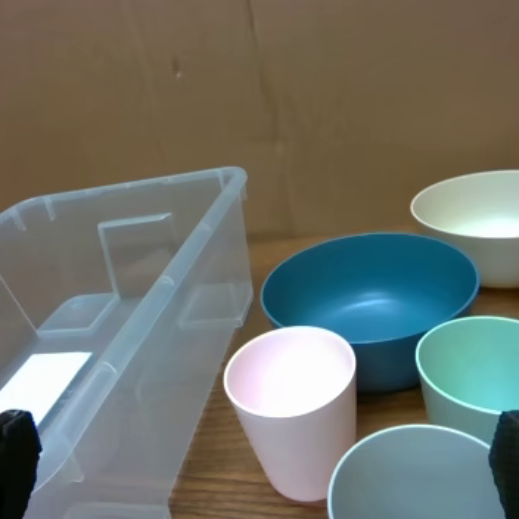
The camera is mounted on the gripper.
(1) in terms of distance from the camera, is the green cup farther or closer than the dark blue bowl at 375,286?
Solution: closer
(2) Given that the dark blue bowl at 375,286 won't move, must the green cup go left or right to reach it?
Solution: left
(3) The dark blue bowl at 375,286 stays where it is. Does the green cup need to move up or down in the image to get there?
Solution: up
